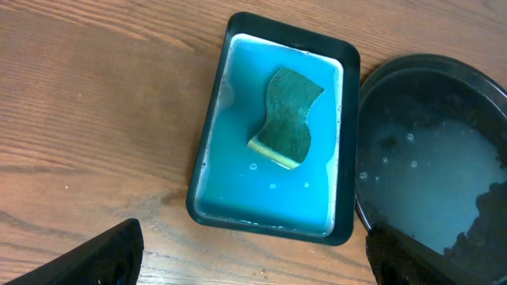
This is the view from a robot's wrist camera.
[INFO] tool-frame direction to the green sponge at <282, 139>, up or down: down
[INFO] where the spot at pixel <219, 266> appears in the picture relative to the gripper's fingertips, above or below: below
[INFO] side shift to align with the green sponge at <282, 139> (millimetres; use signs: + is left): -32
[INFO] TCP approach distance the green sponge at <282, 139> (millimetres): 206
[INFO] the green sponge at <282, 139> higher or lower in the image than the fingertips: higher
